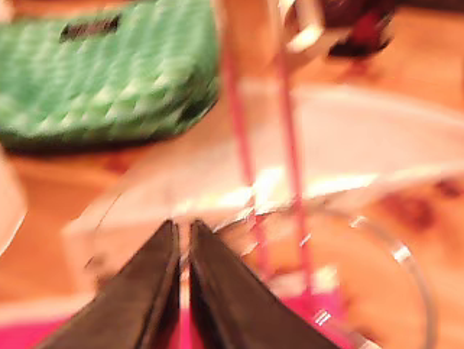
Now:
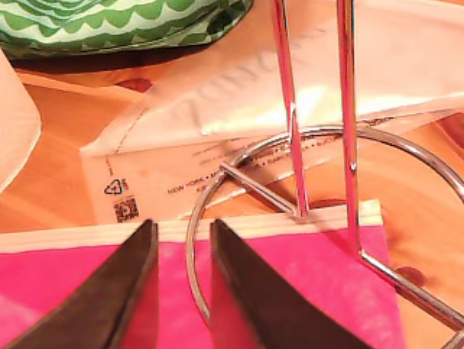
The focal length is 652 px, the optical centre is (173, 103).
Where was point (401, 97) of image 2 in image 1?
[349, 179]
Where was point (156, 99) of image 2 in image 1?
[132, 182]
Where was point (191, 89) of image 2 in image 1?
[163, 173]
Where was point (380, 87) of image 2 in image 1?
[331, 170]
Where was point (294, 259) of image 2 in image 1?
hidden
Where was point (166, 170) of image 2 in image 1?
hidden
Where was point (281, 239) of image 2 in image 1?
hidden
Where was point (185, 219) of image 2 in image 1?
hidden
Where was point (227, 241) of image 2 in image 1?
on the gripper
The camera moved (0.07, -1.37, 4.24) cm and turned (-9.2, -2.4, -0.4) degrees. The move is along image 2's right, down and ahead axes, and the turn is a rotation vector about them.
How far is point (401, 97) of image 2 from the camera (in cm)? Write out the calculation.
Same point in image 1: (349, 179)
Lens distortion: small
Corrected for the turn = (349, 179) rotated by (9.2, 2.4, 0.4) degrees = (377, 76)
Disparity in x = 377 - 401 = -24 px
Pixels from centre = 377 - 173 = 204 px
Depth = (focal length * move right - pixels from centre * move ahead) / disparity = (652 * 0.07 - 204 * 4.24) / (-24) = (45.64 - 864.96) / (-24) = -819.32 / (-24) = 34.1 cm
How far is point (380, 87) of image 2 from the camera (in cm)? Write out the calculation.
Same point in image 1: (331, 170)
Lens distortion: small
Corrected for the turn = (331, 170) rotated by (9.2, 2.4, 0.4) degrees = (360, 66)
Disparity in y = 66 - 87 = -21 px
Pixels from centre = 66 - 103 = -37 px
Depth = (focal length * move down - pixels from centre * move ahead) / disparity = (652 * (-1.37) - (-37) * 4.24) / (-21) = (-893.24 - (-156.88)) / (-21) = -736.36 / (-21) = 35.1 cm
